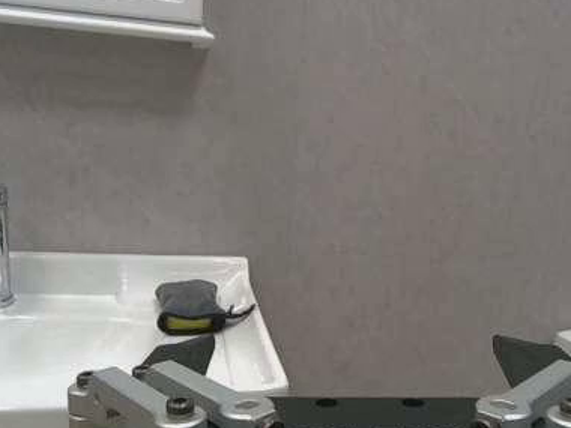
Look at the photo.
Work out how far the point at (148, 299) is from the camera's viewpoint. In mm, please. 990
Find the depth of the point at (493, 179). In mm, please. 1146
what is distance of the point at (444, 177) to the camera
In mm, please. 1126
Let me know the depth of the point at (496, 60). In mm, please. 1104
Please tell me the depth of the point at (86, 135) as seen from the camera. In mm, please. 998
Range to the point at (272, 183)? In mm, please. 1069
How far off is the point at (304, 230) from whoever took this picture? In mm, please. 1096
